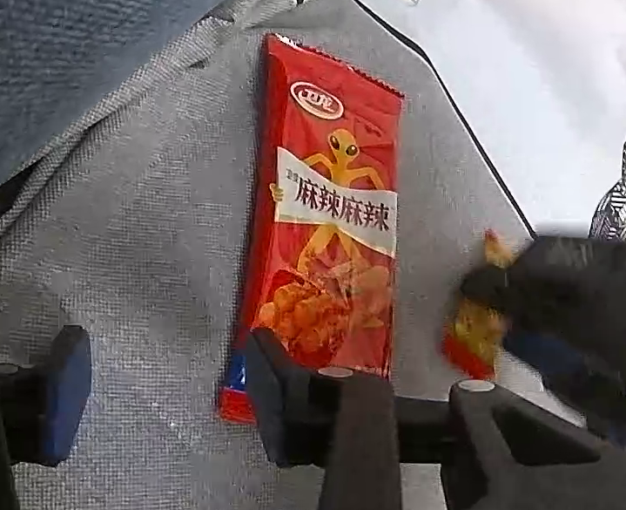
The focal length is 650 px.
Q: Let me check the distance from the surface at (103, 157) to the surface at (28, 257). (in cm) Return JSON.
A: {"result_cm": 4.2}
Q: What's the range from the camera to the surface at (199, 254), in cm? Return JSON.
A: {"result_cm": 19.9}
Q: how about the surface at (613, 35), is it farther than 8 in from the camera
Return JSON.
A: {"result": true}
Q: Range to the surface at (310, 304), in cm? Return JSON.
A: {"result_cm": 21.3}
